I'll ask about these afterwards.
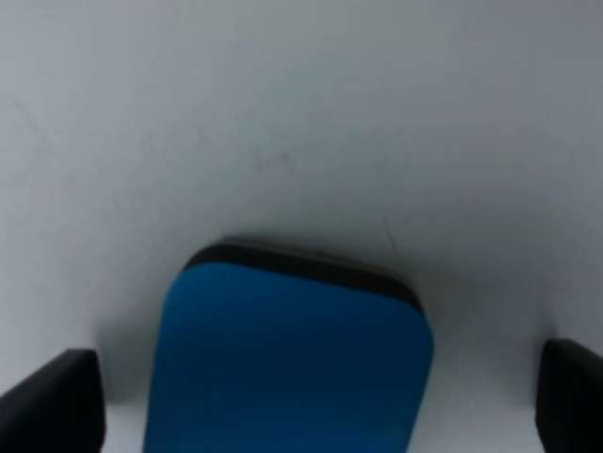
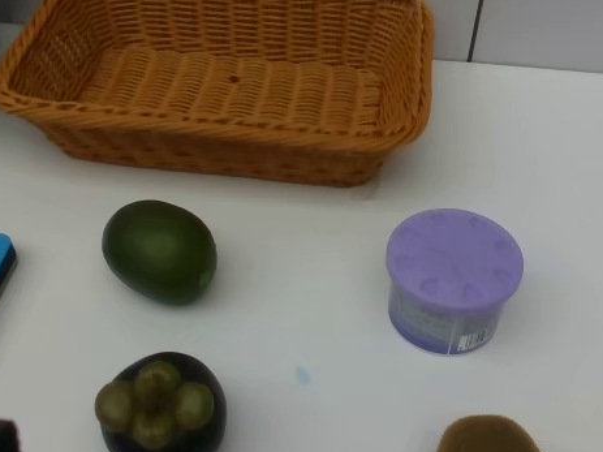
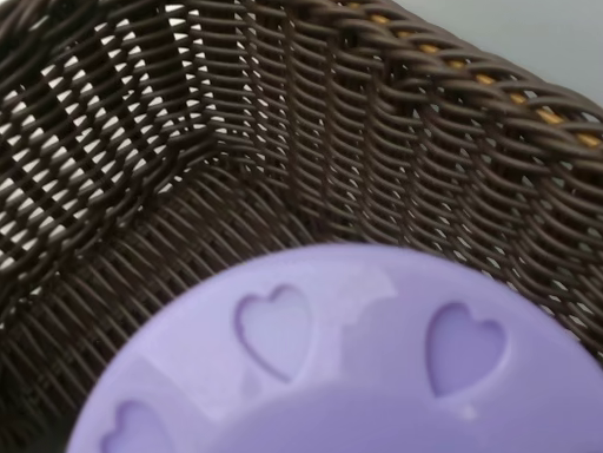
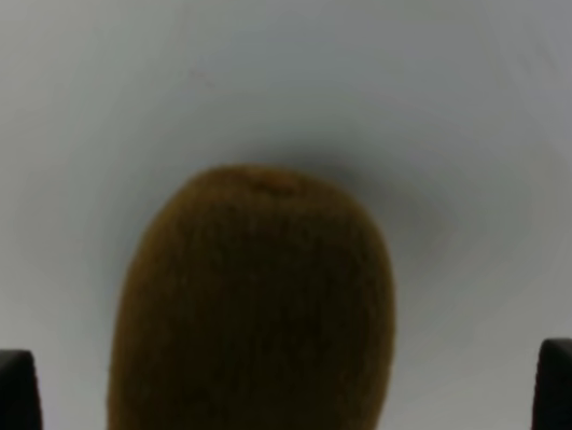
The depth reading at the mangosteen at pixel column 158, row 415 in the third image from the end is 37.3cm.
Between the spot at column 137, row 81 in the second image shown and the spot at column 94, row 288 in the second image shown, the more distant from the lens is the spot at column 137, row 81 in the second image shown.
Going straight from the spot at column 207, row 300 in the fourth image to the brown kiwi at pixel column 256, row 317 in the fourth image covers 0.9cm.
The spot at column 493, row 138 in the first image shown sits 11.9cm from the camera.
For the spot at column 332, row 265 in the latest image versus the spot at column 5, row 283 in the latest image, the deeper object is the spot at column 5, row 283 in the latest image.
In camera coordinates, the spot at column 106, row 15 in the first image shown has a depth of 11.2cm.
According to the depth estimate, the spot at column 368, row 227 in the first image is 12.3cm from the camera.
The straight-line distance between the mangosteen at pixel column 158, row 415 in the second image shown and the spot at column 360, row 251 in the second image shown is 20.0cm.
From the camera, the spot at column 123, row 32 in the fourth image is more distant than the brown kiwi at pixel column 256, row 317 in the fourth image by 2.4cm.
